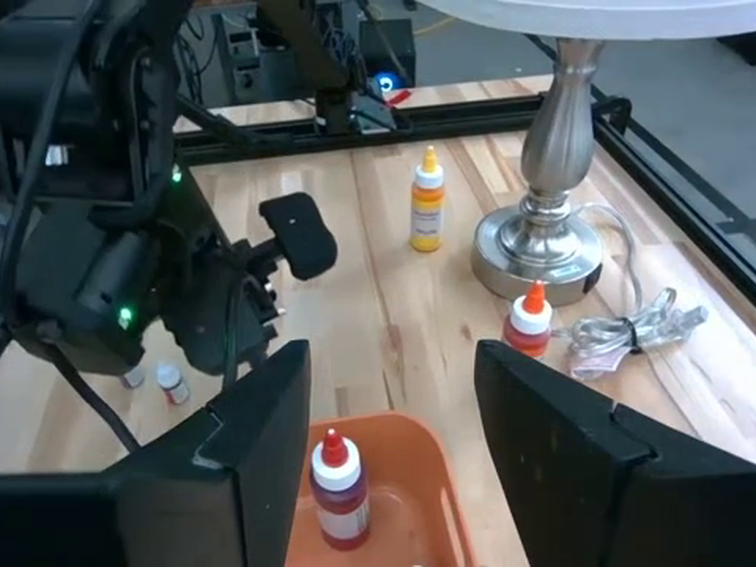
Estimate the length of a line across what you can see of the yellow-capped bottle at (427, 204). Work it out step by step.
Real size ≈ 11.2 cm
Edges: (426, 251), (429, 147)
Size in pixels = √((429 − 426)² + (251 − 147)²) = 104 px
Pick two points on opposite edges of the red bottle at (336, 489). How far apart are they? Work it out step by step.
Real size ≈ 3.1 cm
Edges: (314, 494), (367, 483)
Size in pixels = √((367 − 314)² + (494 − 483)²) = 54 px
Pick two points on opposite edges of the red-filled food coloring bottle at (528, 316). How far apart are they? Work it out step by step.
Real size ≈ 2.8 cm
Edges: (511, 311), (550, 324)
Size in pixels = √((550 − 511)² + (324 − 311)²) = 41 px
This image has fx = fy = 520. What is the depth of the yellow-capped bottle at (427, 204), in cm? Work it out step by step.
Distance = focal length × real size / size in pixels = 520 × 11.2 / 104 = 56.0 cm
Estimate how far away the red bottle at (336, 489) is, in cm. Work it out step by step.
Distance = focal length × real size / size in pixels = 520 × 3.1 / 54 = 29.9 cm
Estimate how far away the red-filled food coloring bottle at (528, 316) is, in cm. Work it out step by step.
Distance = focal length × real size / size in pixels = 520 × 2.8 / 41 = 35.5 cm
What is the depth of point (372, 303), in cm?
51.6
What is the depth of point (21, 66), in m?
0.218
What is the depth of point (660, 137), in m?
2.320
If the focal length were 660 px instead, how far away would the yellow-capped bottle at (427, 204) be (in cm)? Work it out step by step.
Distance = focal length × real size / size in pixels = 660 × 11.2 / 104 = 71.1 cm
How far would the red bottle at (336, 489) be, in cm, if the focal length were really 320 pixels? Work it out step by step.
Distance = focal length × real size / size in pixels = 320 × 3.1 / 54 = 18.4 cm
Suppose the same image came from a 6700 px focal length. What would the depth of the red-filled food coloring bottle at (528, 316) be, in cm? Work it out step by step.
Distance = focal length × real size / size in pixels = 6700 × 2.8 / 41 = 457.6 cm
